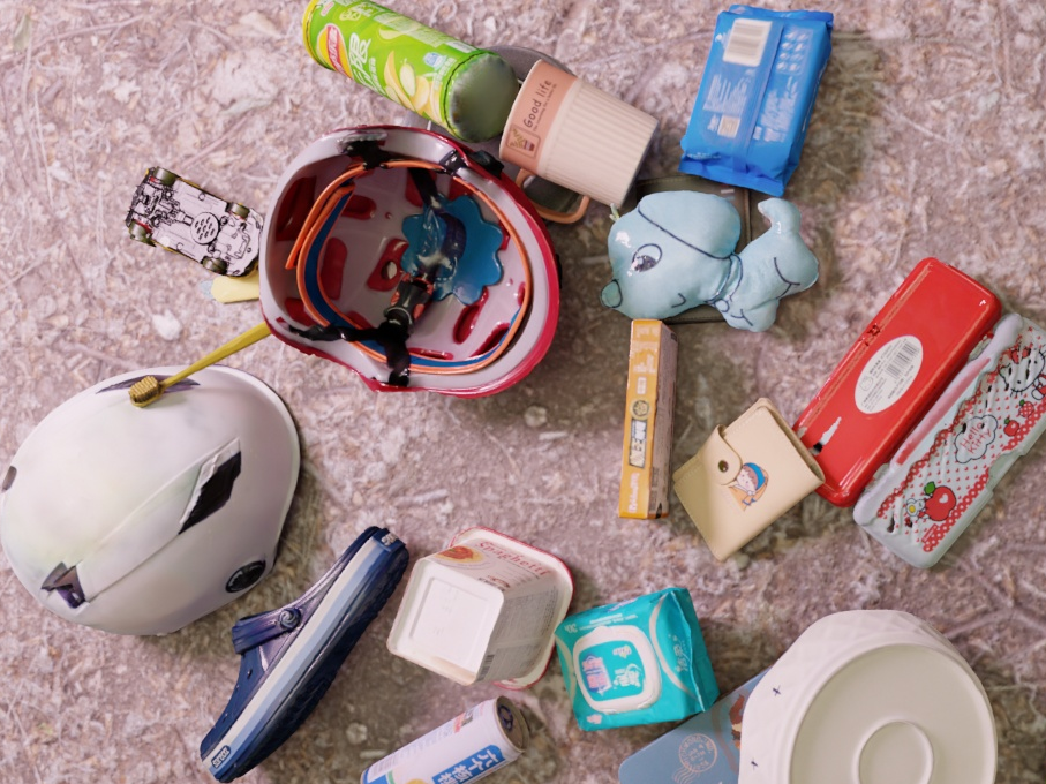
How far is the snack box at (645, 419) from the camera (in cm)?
83.5
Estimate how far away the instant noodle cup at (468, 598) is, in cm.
83.2
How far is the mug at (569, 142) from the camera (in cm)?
85.5
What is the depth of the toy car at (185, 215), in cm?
96.0
